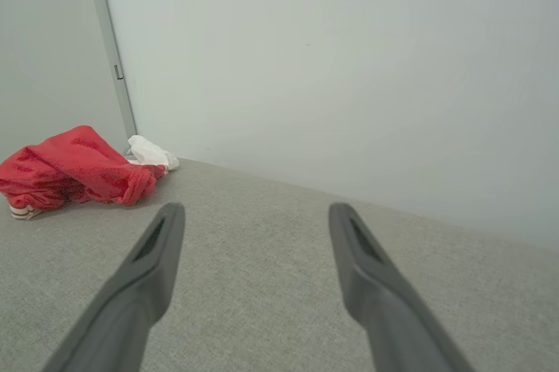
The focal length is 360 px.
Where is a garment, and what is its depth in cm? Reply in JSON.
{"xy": [64, 169], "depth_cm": 39.4}
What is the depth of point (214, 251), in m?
0.33
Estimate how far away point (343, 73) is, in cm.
56.4
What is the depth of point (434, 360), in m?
0.06
